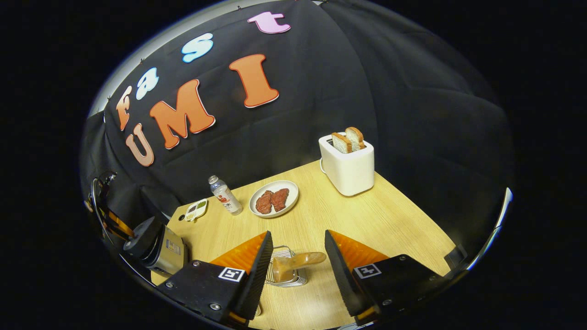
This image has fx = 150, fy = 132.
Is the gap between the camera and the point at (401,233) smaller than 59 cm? yes
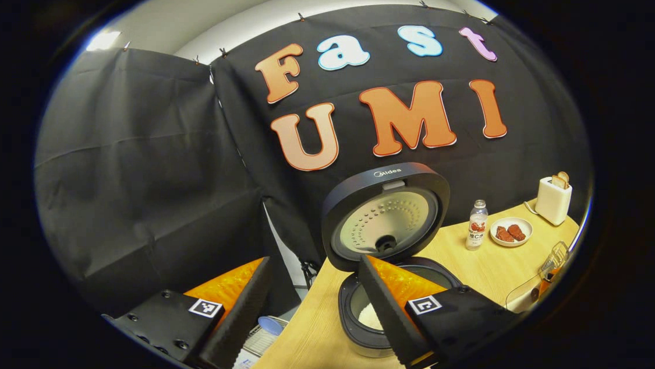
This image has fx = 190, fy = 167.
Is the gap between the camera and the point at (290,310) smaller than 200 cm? yes
